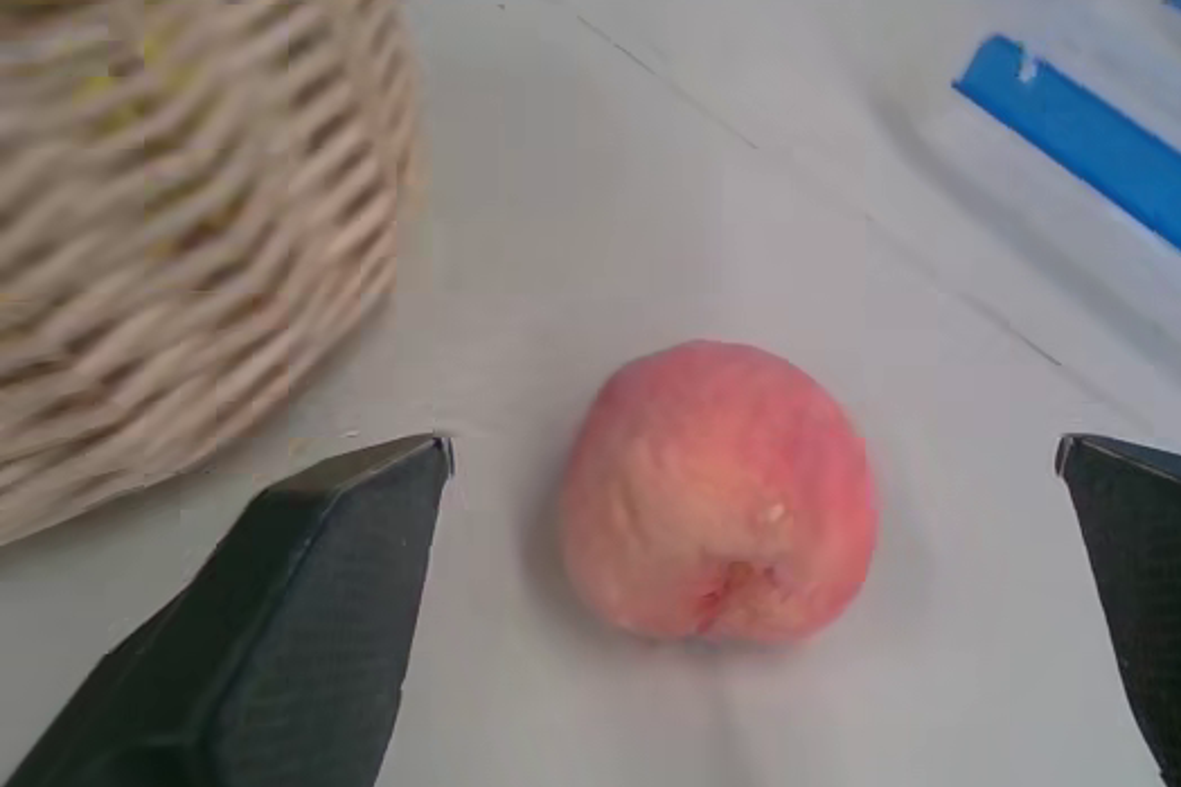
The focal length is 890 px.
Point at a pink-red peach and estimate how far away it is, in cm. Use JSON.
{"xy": [717, 497], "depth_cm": 16.2}
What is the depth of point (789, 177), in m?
0.296
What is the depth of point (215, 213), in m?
0.142
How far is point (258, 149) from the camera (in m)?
0.146
